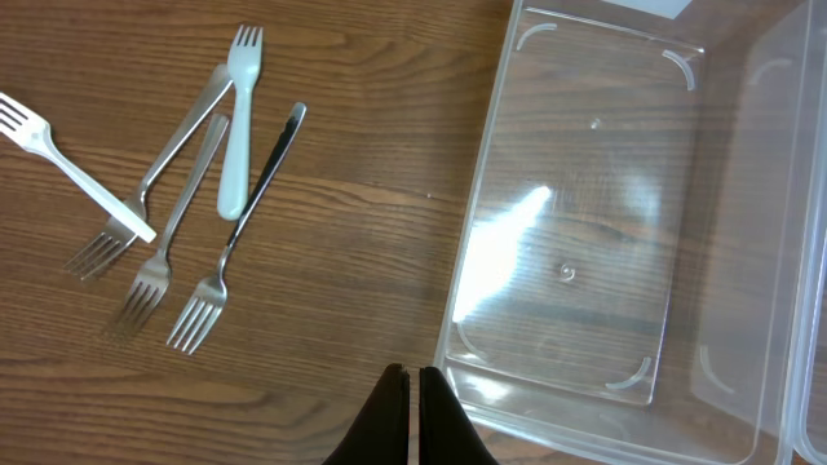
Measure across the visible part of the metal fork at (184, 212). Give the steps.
Physical size ≈ 17.6 cm
Endpoints: (123, 337), (228, 124)
Apparent size = √((228 − 123)² + (337 − 124)²) = 237 px
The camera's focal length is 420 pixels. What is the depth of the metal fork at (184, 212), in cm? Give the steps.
Depth = focal length × physical size / apparent size = 420 × 17.6 / 237 = 31.2 cm
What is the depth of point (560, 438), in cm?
21.1
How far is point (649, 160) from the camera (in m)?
0.329
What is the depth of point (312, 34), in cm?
33.8
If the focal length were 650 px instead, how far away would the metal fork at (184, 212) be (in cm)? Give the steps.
Depth = focal length × physical size / apparent size = 650 × 17.6 / 237 = 48.3 cm
